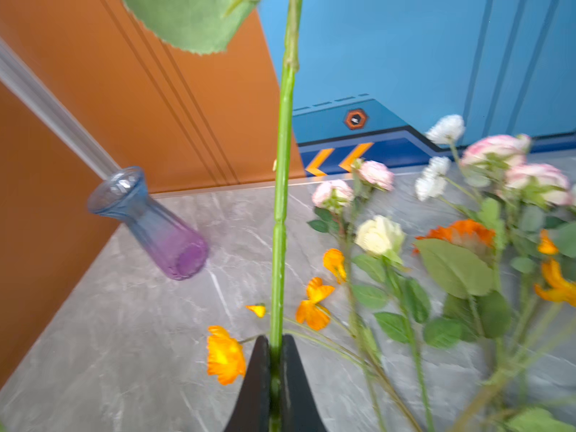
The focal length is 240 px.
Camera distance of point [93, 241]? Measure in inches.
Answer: 27.9 in
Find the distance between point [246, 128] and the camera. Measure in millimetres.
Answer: 559 mm
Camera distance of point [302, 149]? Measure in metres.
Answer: 0.572 m
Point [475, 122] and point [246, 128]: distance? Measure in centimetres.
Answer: 45.3 cm
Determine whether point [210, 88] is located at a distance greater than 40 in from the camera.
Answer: No
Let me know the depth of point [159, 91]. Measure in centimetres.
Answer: 52.7 cm
